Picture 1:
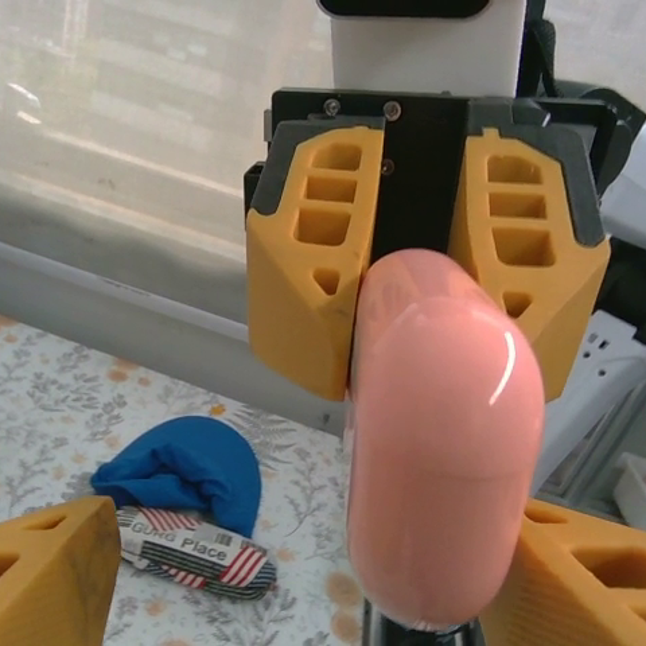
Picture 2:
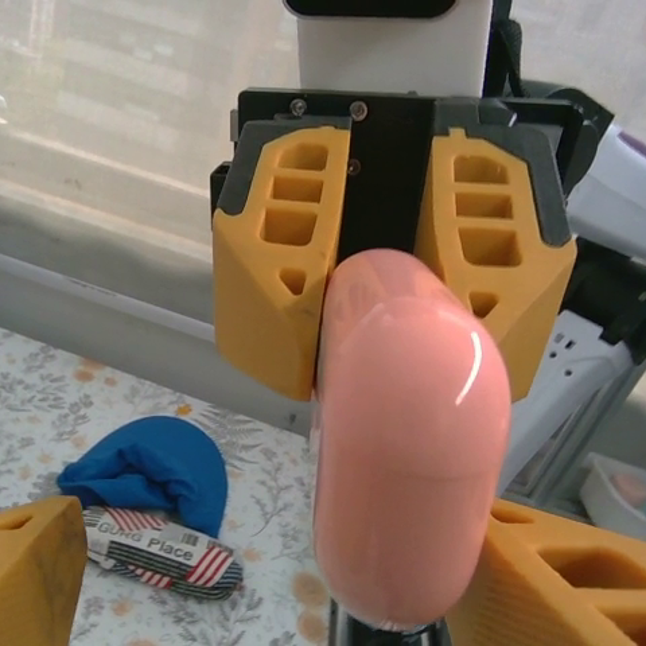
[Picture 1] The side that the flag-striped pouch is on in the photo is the left.
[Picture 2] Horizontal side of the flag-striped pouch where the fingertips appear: right
